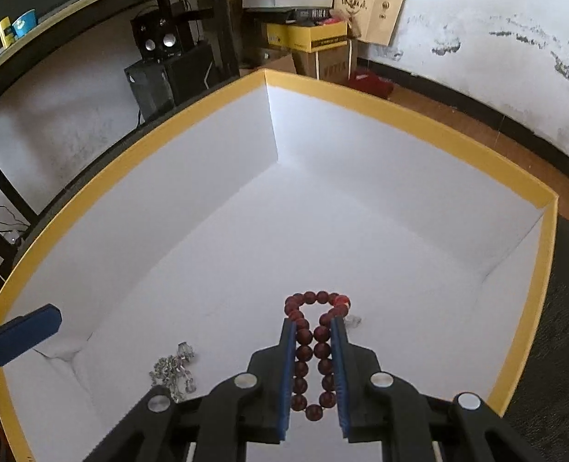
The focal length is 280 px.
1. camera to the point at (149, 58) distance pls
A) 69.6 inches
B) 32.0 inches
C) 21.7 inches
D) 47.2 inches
B) 32.0 inches
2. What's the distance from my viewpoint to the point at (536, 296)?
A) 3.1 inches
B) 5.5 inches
A) 3.1 inches
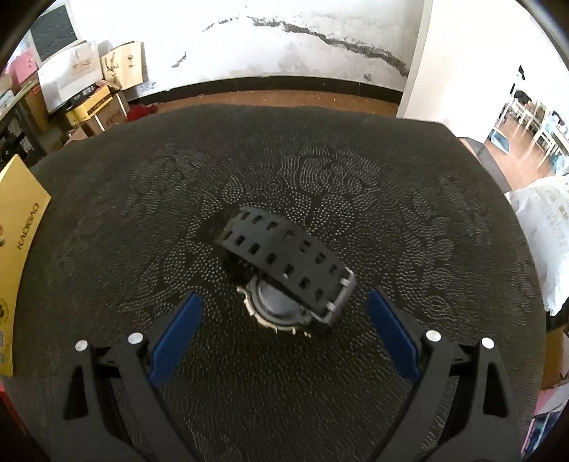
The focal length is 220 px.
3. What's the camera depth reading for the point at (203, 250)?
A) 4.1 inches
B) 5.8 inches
B) 5.8 inches
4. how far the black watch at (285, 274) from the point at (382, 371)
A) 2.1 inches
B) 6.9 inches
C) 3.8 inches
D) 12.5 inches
C) 3.8 inches
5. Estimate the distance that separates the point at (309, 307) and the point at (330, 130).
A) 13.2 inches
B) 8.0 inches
B) 8.0 inches
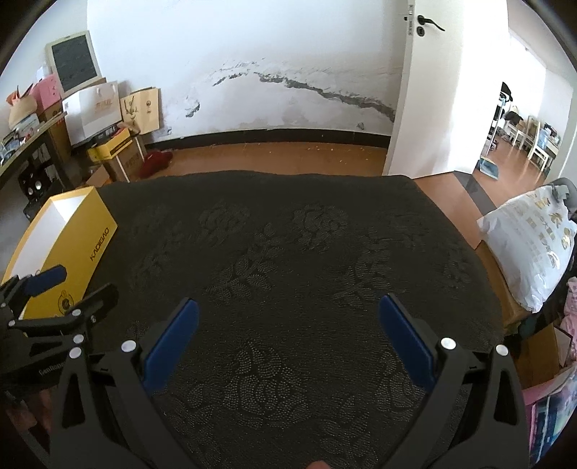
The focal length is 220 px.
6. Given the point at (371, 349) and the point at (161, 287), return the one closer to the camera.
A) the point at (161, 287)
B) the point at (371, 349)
B) the point at (371, 349)
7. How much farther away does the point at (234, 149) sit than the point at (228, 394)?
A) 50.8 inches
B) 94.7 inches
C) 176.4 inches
A) 50.8 inches
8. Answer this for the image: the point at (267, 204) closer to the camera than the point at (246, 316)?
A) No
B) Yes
A) No
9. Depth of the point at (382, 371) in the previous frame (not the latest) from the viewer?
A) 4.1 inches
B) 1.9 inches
A) 4.1 inches
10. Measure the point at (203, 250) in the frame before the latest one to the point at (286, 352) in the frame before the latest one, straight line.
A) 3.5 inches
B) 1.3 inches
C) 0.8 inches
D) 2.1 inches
A) 3.5 inches
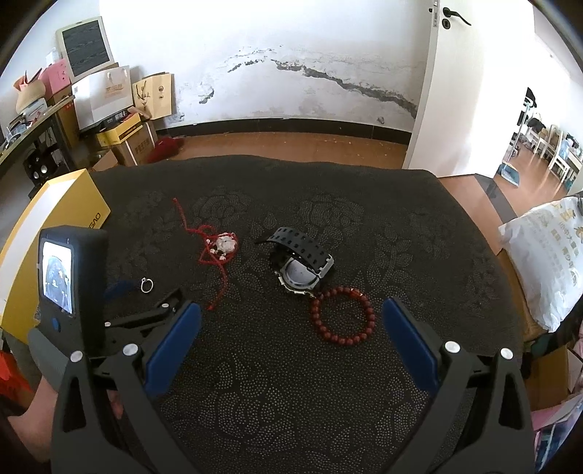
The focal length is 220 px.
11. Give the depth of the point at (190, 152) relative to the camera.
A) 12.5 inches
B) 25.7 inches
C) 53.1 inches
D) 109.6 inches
C) 53.1 inches
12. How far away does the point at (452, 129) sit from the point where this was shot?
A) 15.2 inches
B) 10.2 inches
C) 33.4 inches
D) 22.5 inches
C) 33.4 inches
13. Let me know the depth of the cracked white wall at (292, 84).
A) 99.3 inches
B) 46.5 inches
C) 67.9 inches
B) 46.5 inches
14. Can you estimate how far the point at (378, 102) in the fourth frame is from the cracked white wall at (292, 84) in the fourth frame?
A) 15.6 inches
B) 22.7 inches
B) 22.7 inches
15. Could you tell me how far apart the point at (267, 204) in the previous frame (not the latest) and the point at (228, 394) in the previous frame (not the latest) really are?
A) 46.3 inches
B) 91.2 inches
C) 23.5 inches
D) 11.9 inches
D) 11.9 inches
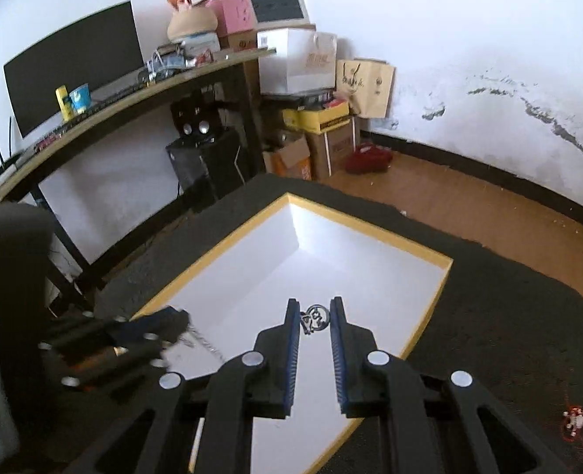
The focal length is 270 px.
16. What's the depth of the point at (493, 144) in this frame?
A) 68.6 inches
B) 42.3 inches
B) 42.3 inches
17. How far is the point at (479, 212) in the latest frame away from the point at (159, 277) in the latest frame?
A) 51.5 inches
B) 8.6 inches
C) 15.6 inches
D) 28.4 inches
A) 51.5 inches
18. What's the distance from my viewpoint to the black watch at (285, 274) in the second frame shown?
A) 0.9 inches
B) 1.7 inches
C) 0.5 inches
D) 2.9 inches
D) 2.9 inches
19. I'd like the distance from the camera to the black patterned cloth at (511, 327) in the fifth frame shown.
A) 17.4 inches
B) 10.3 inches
B) 10.3 inches
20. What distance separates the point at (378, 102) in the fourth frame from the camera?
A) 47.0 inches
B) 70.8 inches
A) 47.0 inches
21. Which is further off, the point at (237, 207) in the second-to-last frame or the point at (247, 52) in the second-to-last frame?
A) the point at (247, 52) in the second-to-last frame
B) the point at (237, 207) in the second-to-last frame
A) the point at (247, 52) in the second-to-last frame
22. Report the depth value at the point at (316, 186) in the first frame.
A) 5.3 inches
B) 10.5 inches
B) 10.5 inches
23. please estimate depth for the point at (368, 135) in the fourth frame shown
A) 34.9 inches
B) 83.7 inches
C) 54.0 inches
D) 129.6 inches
C) 54.0 inches
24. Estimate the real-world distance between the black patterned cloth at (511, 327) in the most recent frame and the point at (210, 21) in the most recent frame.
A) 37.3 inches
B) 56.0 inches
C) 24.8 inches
B) 56.0 inches
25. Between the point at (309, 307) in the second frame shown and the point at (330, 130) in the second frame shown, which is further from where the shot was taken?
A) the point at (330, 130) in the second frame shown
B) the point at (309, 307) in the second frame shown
A) the point at (330, 130) in the second frame shown
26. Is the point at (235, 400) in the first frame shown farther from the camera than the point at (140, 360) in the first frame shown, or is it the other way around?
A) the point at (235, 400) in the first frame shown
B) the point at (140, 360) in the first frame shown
B) the point at (140, 360) in the first frame shown
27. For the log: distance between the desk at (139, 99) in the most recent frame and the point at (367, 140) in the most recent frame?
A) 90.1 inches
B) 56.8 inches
B) 56.8 inches
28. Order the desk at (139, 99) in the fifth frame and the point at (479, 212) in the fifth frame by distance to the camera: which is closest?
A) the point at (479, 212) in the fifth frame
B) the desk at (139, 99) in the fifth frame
B) the desk at (139, 99) in the fifth frame
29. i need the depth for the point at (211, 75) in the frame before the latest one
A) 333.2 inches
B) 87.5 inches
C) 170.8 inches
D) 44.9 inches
D) 44.9 inches
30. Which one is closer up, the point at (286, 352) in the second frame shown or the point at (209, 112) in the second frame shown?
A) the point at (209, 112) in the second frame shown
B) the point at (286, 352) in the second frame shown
B) the point at (286, 352) in the second frame shown
